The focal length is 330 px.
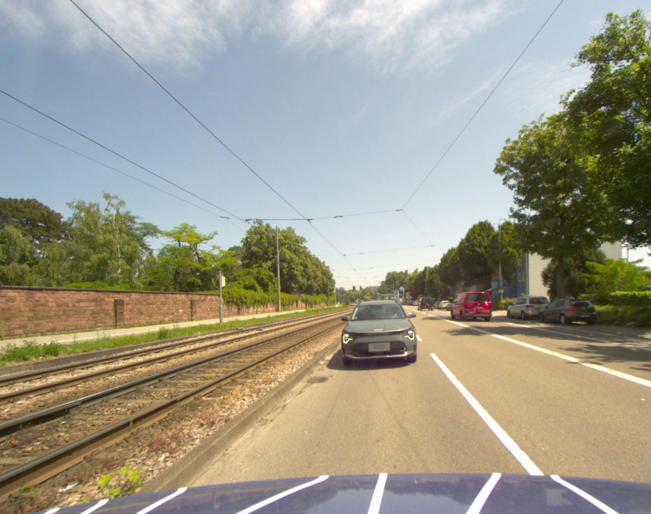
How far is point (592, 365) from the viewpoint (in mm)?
6516

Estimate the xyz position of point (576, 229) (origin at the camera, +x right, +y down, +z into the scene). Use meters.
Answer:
(18.00, -2.08, 21.75)

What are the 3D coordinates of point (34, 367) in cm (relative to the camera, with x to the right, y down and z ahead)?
(-693, 280, 923)

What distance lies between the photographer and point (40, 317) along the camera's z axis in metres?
16.1

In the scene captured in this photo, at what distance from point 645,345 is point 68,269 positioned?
52.1m

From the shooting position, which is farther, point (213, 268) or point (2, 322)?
point (213, 268)

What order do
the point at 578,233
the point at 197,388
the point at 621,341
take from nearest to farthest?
the point at 197,388, the point at 621,341, the point at 578,233

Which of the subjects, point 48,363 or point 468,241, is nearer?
point 48,363

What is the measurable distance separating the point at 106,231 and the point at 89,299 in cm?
2714

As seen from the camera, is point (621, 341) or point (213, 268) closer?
point (621, 341)

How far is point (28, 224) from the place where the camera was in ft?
179

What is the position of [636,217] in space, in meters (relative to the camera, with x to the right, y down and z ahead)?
(13.87, -1.88, 13.14)

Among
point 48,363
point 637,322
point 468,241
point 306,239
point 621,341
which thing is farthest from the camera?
point 306,239

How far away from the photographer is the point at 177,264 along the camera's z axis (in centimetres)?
5435

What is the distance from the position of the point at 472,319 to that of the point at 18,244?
49572 millimetres

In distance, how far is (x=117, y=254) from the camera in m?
42.3

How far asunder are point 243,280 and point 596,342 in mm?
34915

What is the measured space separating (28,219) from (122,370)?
56496 millimetres

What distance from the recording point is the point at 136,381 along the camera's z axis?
7987mm

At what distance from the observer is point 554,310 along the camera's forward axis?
57.6 ft

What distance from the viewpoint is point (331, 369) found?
827 cm

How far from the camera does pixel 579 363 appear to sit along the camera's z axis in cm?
663

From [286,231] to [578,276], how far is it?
5957 cm
